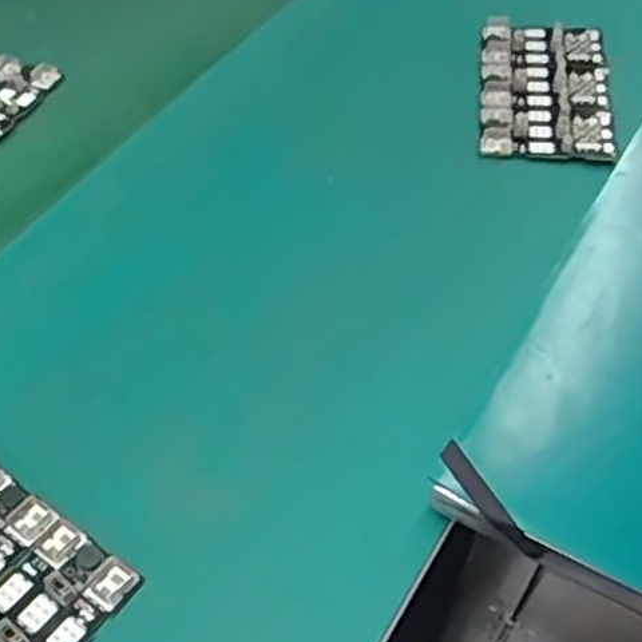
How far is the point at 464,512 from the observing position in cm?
41.4

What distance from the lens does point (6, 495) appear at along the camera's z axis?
16.97 inches

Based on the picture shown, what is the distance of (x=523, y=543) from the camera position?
40.2 centimetres

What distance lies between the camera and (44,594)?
39.7 cm

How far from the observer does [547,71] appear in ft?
2.216

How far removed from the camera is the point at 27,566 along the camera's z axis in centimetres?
40.6

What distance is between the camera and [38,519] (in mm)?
423
